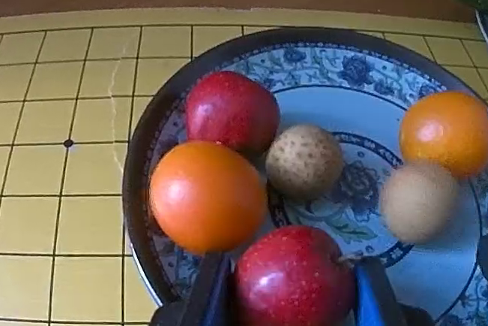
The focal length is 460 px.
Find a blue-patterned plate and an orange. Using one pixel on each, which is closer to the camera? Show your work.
Blue-patterned plate: at (346, 82), depth ~ 19.1 cm
Orange: at (205, 194), depth ~ 12.0 cm
Compare the depths: 12.0 < 19.1
Closer to the camera: orange
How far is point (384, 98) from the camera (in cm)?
18.9
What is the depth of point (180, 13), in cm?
21.1
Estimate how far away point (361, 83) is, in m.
0.19
